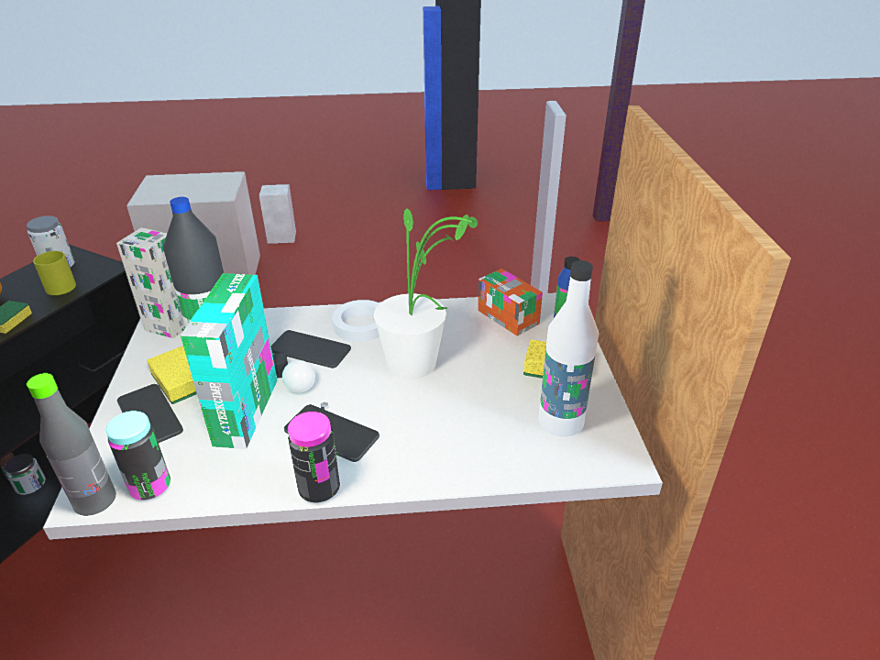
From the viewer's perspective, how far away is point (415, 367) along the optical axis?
1.209 metres

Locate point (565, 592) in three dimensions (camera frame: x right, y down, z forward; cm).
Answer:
(33.6, 70.6, 183.1)

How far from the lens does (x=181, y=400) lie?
1.186 meters

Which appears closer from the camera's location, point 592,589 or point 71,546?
point 592,589

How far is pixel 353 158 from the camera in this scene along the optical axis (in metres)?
4.283

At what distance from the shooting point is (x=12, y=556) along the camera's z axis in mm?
1932

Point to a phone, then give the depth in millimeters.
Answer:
(311, 348), 1293 millimeters

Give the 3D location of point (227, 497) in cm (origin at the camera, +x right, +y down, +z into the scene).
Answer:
(-31.6, 24.9, 101.5)

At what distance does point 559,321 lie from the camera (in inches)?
39.77

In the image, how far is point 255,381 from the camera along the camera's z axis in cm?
111.6

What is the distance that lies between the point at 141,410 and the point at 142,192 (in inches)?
78.77

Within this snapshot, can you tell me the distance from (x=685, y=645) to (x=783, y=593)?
0.337 metres

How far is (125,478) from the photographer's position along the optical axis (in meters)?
0.982

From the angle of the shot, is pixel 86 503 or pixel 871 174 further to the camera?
pixel 871 174

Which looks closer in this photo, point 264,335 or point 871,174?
point 264,335

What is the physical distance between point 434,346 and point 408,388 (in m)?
0.090

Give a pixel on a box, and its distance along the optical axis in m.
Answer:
[510, 302], 1.310 m

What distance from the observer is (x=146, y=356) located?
1.291 meters

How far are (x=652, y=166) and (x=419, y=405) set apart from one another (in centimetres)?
56.6
